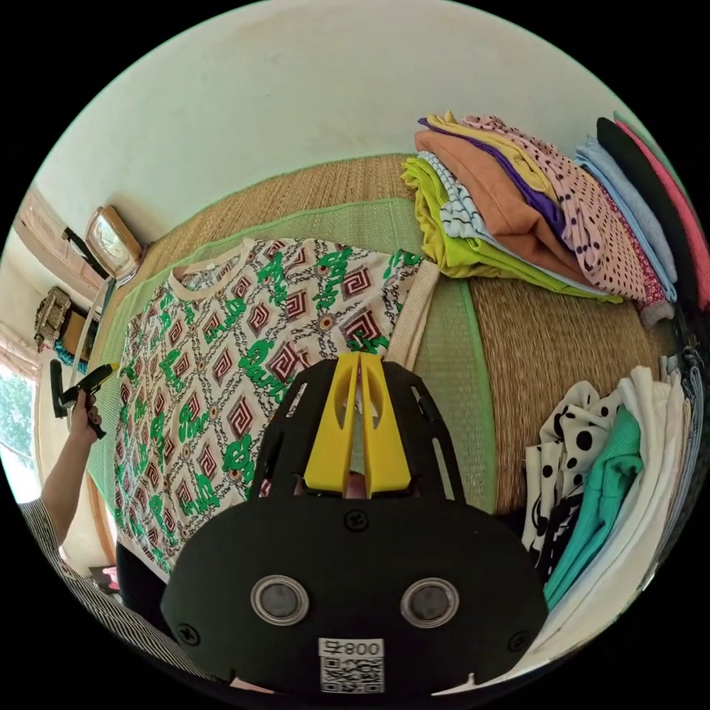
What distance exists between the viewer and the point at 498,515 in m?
0.132

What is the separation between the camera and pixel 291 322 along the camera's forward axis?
22.1cm

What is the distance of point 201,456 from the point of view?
0.654 ft

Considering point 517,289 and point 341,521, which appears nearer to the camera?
point 341,521

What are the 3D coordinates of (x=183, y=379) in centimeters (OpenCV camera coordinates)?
(-25.4, 2.4, 24.0)

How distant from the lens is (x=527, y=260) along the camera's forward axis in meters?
0.137

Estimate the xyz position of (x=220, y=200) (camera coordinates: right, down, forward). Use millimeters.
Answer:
(-393, -469, 404)

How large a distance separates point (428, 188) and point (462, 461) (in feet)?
1.017

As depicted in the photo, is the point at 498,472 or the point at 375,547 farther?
the point at 498,472

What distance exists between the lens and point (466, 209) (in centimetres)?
14.5

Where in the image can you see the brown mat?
(561,347)

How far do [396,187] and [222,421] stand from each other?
1.428ft

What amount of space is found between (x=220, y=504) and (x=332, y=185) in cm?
53.7

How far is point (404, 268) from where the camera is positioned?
0.635ft

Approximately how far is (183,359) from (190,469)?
16.2 cm

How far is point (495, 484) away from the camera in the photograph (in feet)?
0.465

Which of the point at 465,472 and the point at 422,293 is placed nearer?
the point at 465,472

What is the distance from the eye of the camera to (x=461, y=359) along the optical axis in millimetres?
180
